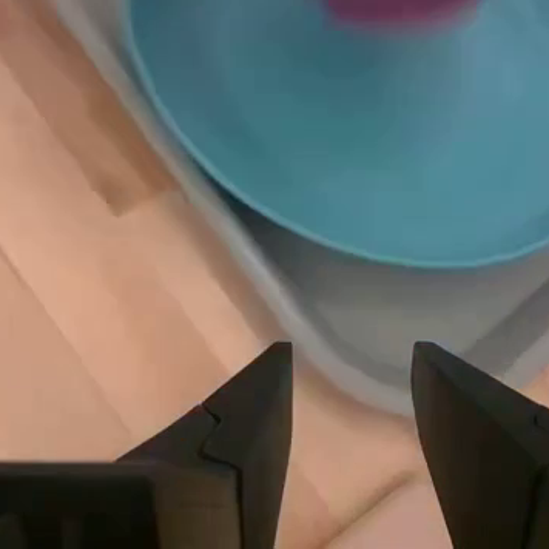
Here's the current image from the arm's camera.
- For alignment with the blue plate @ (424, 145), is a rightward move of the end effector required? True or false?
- True
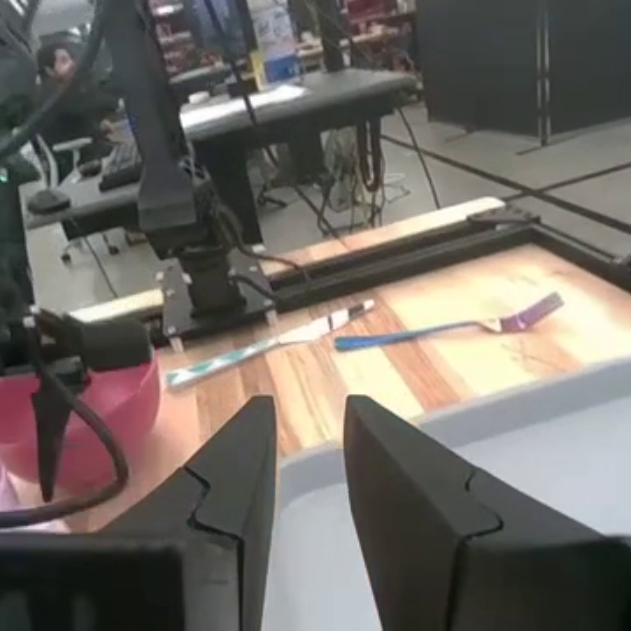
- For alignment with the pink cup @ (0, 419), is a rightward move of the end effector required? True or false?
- False
